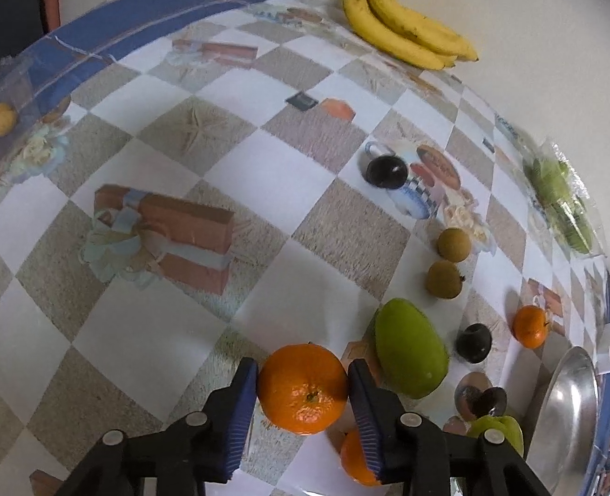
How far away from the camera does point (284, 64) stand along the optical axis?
0.237 metres

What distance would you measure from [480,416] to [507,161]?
320 mm

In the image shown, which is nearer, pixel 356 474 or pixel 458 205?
pixel 356 474

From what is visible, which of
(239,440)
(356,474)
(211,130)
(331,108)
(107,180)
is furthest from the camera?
(331,108)

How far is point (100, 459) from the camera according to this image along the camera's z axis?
0.144ft

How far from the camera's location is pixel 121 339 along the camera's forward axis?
11.8 cm

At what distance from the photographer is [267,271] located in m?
0.155

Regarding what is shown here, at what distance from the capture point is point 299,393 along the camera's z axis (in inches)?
3.87

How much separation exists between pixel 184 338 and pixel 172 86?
199 mm

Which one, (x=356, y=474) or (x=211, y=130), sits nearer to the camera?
(x=356, y=474)

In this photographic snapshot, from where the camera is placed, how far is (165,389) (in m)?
0.116

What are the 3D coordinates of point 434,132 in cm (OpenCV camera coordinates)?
(13.3, -12.4, 25.9)

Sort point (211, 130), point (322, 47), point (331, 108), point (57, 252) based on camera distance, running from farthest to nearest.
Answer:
point (322, 47)
point (331, 108)
point (211, 130)
point (57, 252)

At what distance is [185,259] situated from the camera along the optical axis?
0.473ft

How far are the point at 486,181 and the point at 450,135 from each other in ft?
0.207

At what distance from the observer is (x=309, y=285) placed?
0.159 metres

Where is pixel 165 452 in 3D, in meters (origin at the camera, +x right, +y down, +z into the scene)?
(-0.036, 0.050, 0.052)

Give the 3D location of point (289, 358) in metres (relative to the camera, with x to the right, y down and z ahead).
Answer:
(-0.006, 0.044, 0.107)

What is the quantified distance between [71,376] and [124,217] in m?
0.094

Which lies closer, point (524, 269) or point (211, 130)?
point (211, 130)

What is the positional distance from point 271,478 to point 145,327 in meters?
0.103

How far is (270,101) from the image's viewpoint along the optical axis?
8.25 inches

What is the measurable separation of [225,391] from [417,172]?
21.6 centimetres
